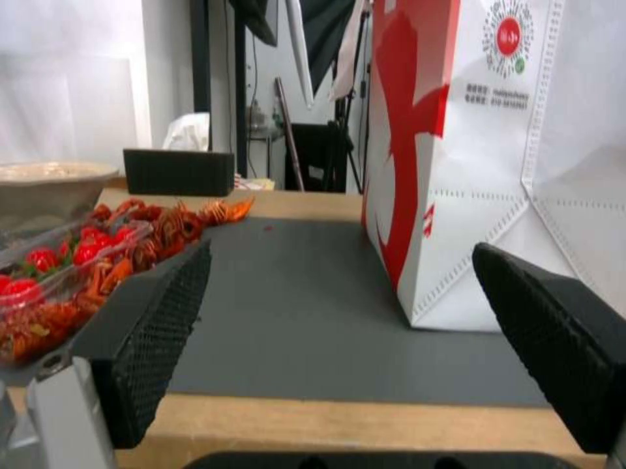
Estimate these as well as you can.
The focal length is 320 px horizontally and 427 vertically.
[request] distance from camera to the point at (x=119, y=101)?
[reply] 30.0 inches
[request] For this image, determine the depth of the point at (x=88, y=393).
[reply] 2.6 inches
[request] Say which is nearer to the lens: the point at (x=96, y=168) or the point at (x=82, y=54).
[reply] the point at (x=96, y=168)
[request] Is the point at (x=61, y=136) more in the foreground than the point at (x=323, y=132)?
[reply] yep
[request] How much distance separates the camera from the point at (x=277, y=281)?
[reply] 14.7 inches
